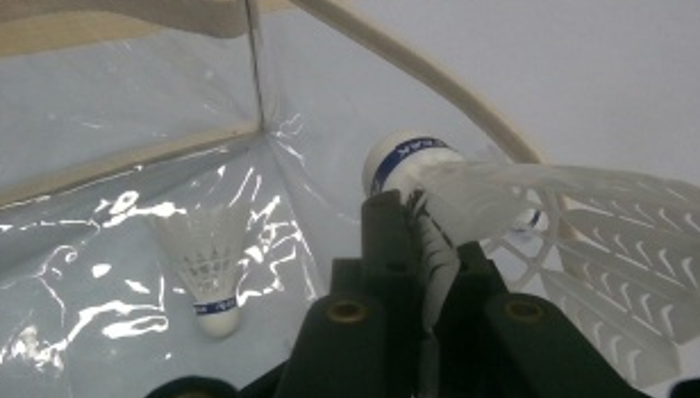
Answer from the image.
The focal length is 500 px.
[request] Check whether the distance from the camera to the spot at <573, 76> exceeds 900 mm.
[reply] no
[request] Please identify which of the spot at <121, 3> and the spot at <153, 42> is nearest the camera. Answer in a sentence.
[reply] For the spot at <121, 3> versus the spot at <153, 42>, closer to the camera is the spot at <121, 3>.
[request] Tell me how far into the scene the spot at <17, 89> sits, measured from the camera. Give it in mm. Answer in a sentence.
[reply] The camera is separated from the spot at <17, 89> by 327 mm.
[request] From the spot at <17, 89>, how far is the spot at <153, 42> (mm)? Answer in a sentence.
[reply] The Euclidean distance from the spot at <17, 89> to the spot at <153, 42> measures 93 mm.
